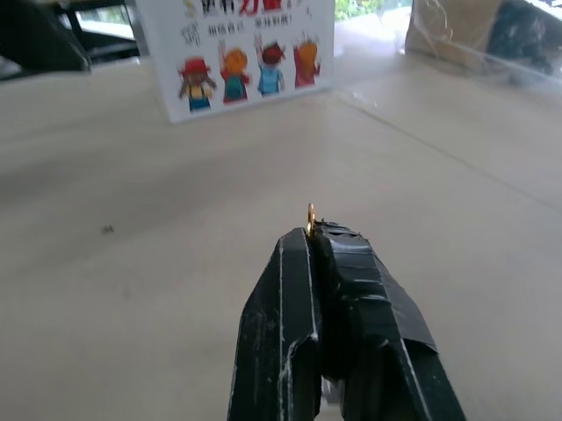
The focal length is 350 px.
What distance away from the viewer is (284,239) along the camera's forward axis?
0.274ft

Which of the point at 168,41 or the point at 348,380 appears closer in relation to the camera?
the point at 348,380

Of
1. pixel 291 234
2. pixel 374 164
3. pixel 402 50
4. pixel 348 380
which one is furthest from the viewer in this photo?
pixel 402 50

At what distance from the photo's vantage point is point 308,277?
2.71 inches

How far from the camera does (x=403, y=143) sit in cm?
24.6

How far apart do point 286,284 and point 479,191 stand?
0.177 m

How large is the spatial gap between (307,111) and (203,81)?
0.281 ft

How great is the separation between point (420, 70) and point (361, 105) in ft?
0.403

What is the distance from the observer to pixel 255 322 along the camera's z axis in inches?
2.45

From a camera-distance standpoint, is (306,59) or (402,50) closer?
(306,59)

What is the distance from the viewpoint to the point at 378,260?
73 millimetres

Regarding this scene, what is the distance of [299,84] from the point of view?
302mm

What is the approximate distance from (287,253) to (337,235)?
1.3 cm

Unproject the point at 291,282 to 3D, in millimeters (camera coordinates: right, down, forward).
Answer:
(3, 13, 67)

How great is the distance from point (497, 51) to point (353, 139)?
0.198 m

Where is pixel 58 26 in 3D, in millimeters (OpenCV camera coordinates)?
(-87, -76, 140)

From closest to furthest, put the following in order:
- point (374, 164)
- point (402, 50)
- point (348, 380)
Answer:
point (348, 380), point (374, 164), point (402, 50)

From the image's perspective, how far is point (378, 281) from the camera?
6.6cm

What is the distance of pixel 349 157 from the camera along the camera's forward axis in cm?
23.1

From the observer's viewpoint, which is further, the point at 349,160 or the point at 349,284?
the point at 349,160

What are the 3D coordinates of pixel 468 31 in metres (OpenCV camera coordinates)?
(0.192, -0.181, 0.341)

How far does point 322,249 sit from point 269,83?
0.242m

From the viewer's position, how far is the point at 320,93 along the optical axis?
1.041 feet
